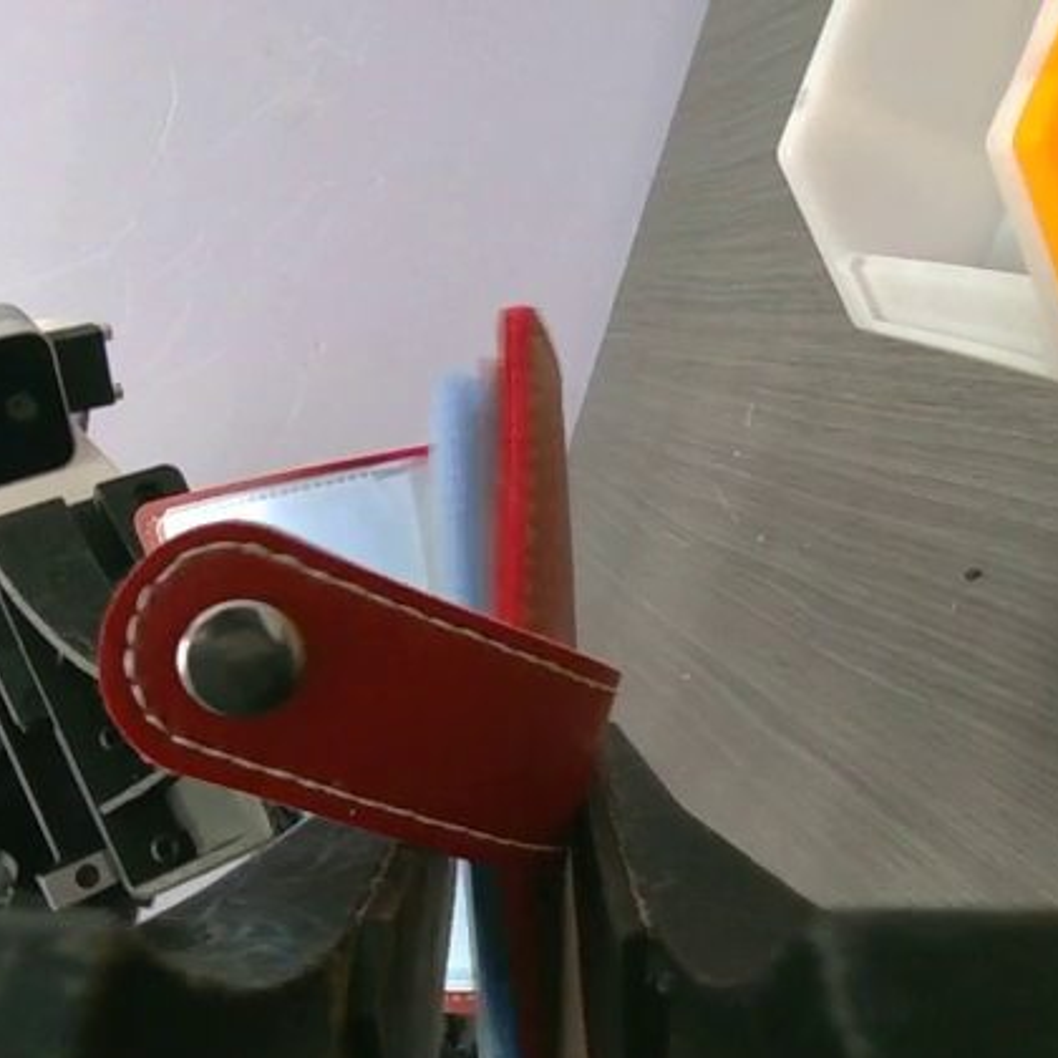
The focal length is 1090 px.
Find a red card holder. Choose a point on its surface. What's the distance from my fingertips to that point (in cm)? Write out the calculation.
Where the fingertips would meet: pixel (512, 731), depth ≈ 14.9 cm
Red card holder: pixel (429, 741), depth ≈ 8.9 cm
Forward = object depth - fingertip depth = 8.9 - 14.9 = -6.0 cm
Right of the fingertips ≈ -0.6 cm
Down from the fingertips ≈ -0.6 cm
Total distance = sqrt(forward^2 + right^2 + down^2) = sqrt((-6.0)^2 + (-0.6)^2 + (-0.6)^2) = 6.1 cm
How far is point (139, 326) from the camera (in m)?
0.702
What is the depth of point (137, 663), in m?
0.078
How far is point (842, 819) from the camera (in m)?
0.355
